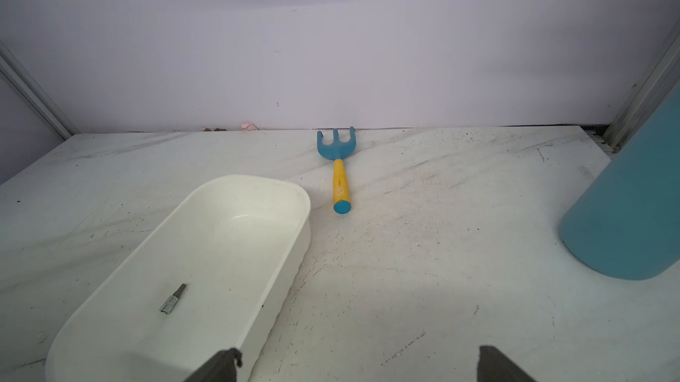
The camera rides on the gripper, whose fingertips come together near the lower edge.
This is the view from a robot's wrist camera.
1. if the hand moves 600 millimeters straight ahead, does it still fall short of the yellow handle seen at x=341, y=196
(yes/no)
no
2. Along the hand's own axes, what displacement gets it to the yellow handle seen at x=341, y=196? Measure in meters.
left by 0.02, down by 0.05 and forward by 0.27
